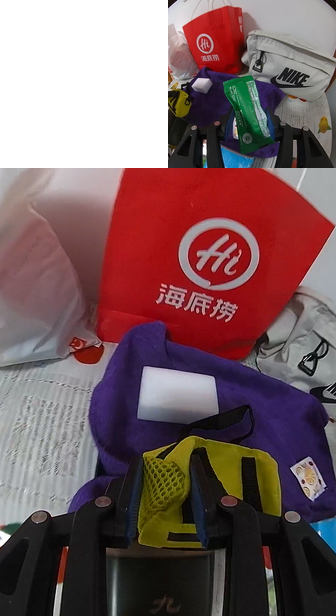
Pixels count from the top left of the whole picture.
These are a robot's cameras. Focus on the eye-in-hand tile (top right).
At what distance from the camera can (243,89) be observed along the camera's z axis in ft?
0.401

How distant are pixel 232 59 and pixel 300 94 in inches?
10.34

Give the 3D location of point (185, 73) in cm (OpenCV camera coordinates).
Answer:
(-33.9, -6.2, 30.2)

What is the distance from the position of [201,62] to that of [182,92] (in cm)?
19.1

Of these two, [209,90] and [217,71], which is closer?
[209,90]

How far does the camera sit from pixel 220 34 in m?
0.200

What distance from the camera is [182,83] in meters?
0.317

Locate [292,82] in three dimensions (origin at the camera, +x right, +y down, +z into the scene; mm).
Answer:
(117, -5, 211)

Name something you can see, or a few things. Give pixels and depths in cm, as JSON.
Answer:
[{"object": "red paper carrier bag", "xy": [217, 49], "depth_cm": 24.2}, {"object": "green printed plastic sachet", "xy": [247, 107], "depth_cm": 10.8}, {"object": "grey fabric Nike bag", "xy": [291, 64], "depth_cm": 19.4}]

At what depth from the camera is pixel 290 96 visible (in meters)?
0.253

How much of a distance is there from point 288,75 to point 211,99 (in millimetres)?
257

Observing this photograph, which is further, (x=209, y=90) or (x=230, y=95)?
(x=209, y=90)

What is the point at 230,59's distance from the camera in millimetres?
269

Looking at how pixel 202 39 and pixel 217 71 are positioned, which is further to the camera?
pixel 217 71

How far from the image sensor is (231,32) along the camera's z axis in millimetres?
200

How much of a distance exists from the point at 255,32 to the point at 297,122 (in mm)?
294

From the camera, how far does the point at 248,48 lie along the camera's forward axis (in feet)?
0.780

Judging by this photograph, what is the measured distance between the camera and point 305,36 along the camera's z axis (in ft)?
0.795
